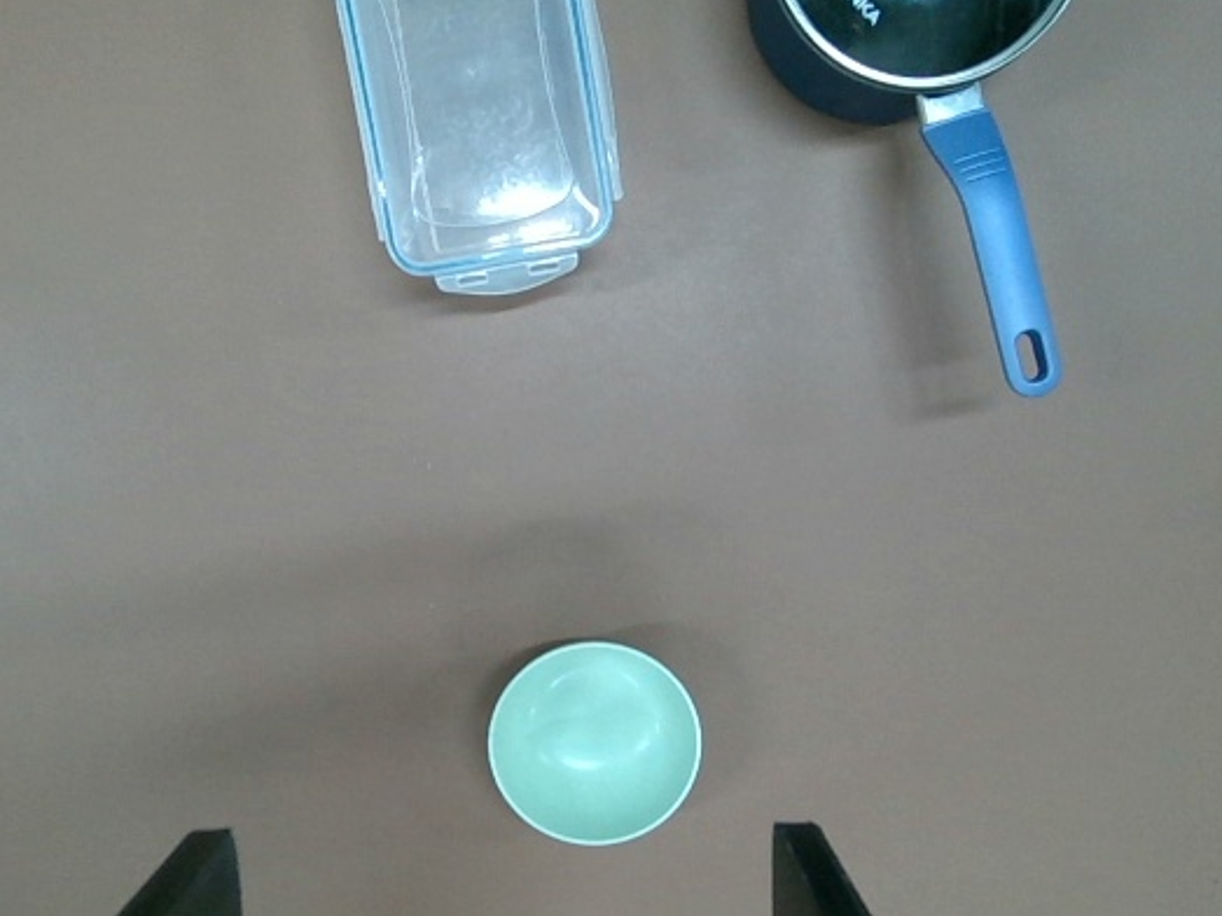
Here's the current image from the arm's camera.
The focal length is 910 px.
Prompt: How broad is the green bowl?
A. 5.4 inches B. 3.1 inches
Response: A.

